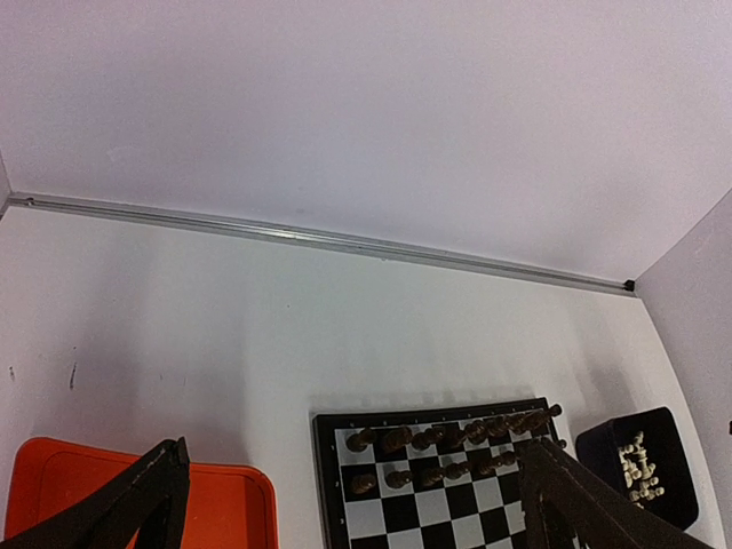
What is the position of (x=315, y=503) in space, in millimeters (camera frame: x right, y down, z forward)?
(-33, 194, 279)

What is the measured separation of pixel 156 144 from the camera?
36.4cm

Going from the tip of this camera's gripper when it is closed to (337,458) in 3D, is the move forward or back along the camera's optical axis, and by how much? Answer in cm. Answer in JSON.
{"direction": "forward", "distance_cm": 20.4}

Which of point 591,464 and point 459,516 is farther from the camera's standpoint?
point 591,464

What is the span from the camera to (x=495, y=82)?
35.7cm

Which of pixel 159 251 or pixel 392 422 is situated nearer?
pixel 392 422

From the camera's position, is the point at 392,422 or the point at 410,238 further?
the point at 410,238

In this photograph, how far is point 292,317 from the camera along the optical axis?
387 millimetres

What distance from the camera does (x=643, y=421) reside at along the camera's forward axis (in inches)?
17.10

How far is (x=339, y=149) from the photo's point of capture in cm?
40.7

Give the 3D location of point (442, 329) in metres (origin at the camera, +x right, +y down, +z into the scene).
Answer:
(0.101, 0.073, 0.445)

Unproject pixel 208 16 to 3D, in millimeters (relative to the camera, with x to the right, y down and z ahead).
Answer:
(-127, -217, 271)

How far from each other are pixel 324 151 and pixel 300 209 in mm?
89

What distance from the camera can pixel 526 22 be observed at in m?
0.301

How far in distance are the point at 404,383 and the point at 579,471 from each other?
0.320 meters

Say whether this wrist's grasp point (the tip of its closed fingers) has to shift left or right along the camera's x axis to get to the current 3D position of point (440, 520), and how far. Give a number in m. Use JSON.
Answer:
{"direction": "right", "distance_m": 0.075}

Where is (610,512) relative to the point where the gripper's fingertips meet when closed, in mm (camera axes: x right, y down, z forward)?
(50, -5, -39)

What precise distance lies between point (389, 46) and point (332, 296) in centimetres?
26.2

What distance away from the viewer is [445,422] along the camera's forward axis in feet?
1.152

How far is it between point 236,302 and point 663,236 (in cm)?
78.6

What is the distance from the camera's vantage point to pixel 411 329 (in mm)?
431

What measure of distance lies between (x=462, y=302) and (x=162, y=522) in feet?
1.477

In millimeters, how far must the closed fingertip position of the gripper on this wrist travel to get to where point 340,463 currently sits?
230

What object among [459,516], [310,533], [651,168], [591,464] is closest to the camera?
[310,533]

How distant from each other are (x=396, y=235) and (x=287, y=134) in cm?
21.2

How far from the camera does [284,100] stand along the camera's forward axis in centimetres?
35.1

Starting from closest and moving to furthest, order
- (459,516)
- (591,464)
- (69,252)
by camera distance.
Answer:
(459,516)
(69,252)
(591,464)
